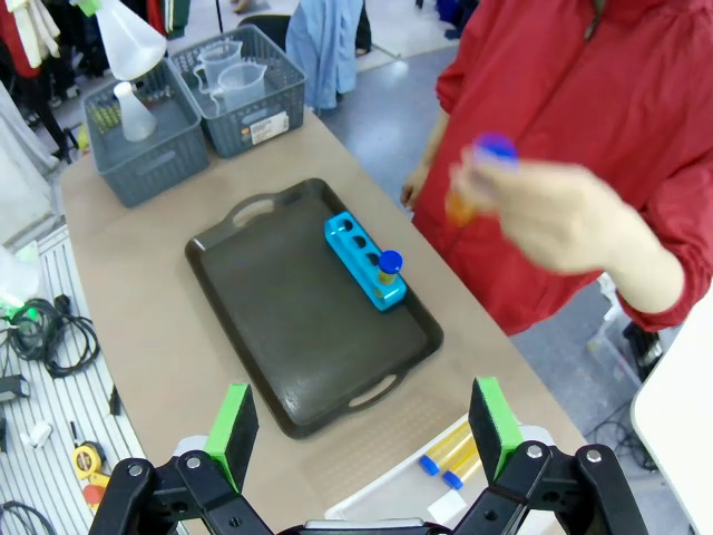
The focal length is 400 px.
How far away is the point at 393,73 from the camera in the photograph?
7.778ft

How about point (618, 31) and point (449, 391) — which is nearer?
point (618, 31)

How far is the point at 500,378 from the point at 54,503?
3.004 feet

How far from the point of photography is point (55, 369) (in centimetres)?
68.8

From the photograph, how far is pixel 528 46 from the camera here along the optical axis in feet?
1.469

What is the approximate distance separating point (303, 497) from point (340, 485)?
0.186 ft

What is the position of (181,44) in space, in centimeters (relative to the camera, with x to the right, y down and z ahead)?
(-123.9, -162.5, 233.3)

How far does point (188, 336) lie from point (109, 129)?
590 mm

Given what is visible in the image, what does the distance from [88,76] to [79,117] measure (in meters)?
0.510

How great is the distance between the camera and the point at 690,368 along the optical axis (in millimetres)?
633

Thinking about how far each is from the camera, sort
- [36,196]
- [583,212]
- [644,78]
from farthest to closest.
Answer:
[36,196], [644,78], [583,212]

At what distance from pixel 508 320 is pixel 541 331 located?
105.0 cm

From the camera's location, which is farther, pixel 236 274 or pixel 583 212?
pixel 236 274

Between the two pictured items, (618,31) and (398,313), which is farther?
(398,313)

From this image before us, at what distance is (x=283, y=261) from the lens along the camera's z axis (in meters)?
0.684

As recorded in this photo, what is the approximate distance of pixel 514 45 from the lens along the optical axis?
46.7cm

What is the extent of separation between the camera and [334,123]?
211.1 cm

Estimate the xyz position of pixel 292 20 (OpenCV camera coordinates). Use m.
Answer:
(-0.299, -1.174, 1.596)

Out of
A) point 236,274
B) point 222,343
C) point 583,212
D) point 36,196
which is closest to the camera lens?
point 583,212

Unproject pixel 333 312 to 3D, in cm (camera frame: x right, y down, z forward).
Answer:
(-3.8, 6.0, 64.6)

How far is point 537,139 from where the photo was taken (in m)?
0.498

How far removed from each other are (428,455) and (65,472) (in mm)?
720

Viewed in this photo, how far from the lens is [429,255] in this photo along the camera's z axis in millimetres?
704
